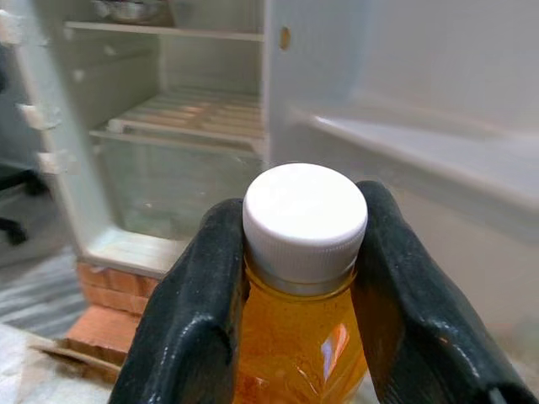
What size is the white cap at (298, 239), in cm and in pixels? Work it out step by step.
True size ~ 3.2 cm
Edges: (285, 291), (317, 165)
Apparent size = sqrt((317 - 285)**2 + (291 - 165)**2) = 130 px
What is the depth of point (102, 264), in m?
0.687
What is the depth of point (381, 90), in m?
0.274
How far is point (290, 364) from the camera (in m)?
0.097
